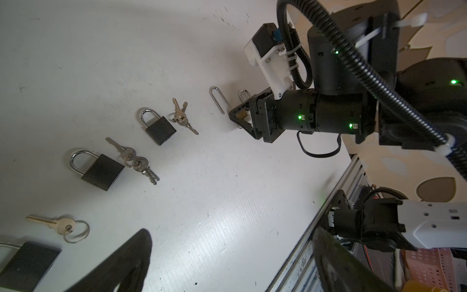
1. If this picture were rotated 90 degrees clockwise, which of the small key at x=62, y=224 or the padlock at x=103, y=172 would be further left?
the small key
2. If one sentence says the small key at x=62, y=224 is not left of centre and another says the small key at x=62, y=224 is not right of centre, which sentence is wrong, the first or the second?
the first
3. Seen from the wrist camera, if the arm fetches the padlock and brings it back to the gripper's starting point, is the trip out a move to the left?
yes
